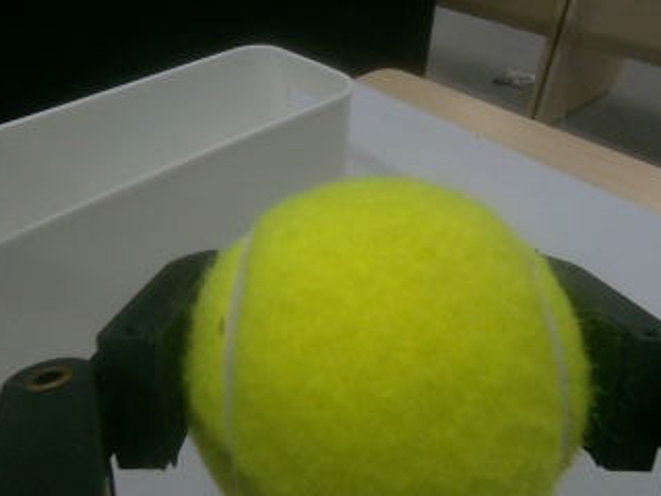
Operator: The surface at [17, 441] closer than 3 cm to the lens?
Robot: no
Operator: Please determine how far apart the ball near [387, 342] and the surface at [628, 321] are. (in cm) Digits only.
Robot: 4.3
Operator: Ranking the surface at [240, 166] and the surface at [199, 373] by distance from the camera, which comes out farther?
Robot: surface at [240, 166]
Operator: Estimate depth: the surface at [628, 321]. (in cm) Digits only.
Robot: 7.0
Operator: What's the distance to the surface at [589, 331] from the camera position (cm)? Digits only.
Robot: 7.4
